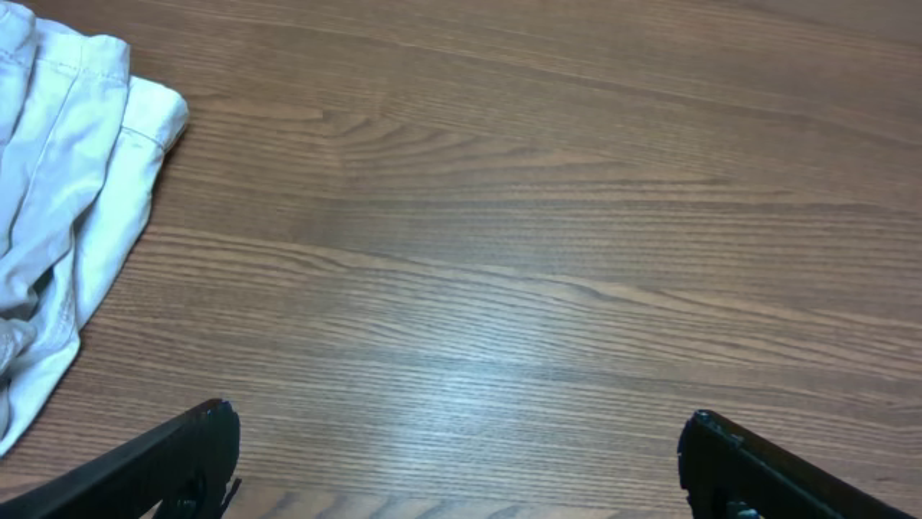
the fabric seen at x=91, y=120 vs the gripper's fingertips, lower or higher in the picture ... higher
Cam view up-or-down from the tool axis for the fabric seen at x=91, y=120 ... up
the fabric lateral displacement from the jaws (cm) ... left 23
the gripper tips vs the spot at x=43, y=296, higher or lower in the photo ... lower
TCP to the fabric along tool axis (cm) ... 23
